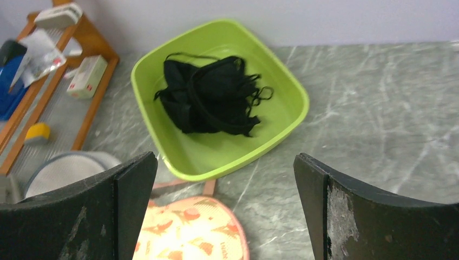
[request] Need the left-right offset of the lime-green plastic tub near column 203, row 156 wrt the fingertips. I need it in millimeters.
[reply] left 57
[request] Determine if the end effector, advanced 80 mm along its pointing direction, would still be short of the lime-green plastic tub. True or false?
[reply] true
